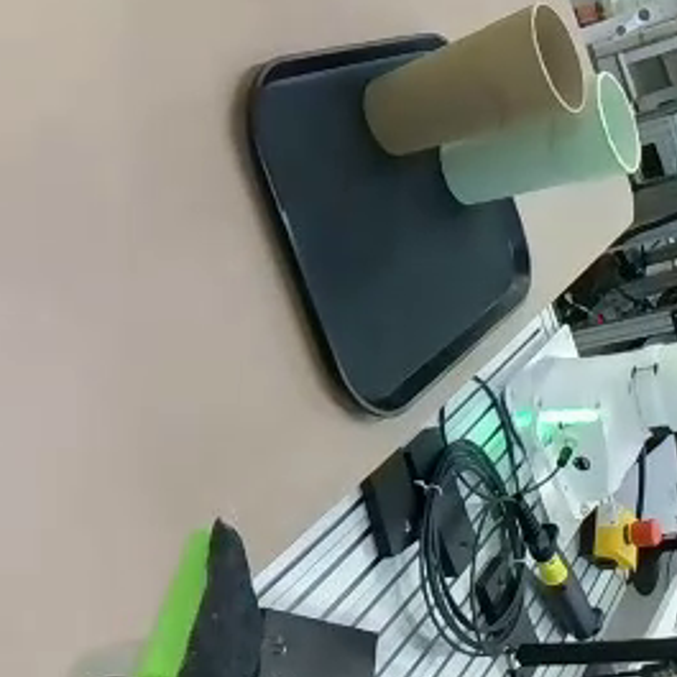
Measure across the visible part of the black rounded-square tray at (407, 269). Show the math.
Physical size: about 26.3 cm
Edge pixels: (330, 51), (450, 363)
Apparent size = sqrt((450 - 330)^2 + (363 - 51)^2) = 334 px
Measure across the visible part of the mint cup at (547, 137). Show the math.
Physical size: about 17.8 cm
Edge pixels: (440, 159), (635, 120)
Apparent size = sqrt((635 - 440)^2 + (159 - 120)^2) = 199 px
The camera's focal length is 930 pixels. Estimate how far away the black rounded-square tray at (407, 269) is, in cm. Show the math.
Depth = focal length * physical size / apparent size = 930 * 26.3 / 334 = 73.2 cm
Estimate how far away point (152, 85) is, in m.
0.532
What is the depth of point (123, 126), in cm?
50.8
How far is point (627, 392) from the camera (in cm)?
111.5
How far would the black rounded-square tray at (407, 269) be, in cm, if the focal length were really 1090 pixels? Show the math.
Depth = focal length * physical size / apparent size = 1090 * 26.3 / 334 = 85.8 cm
